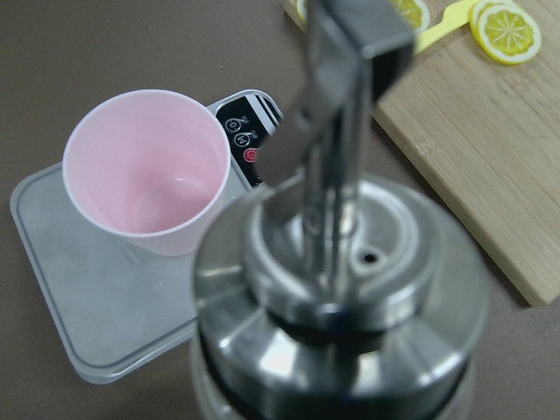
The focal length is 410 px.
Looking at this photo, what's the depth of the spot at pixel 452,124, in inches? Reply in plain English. Seen from the camera, the spot at pixel 452,124 lies at a depth of 13.0 in.
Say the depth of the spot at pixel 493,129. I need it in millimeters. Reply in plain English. The camera sees the spot at pixel 493,129 at a depth of 330 mm.
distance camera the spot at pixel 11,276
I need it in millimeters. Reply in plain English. The spot at pixel 11,276 appears at a camera distance of 291 mm.
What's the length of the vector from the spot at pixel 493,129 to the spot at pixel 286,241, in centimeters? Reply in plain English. The distance of the spot at pixel 493,129 from the spot at pixel 286,241 is about 28.9 cm.
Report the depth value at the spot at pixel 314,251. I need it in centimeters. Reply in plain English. Looking through the camera, the spot at pixel 314,251 is about 10.6 cm away.
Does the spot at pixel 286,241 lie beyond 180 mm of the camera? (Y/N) N.
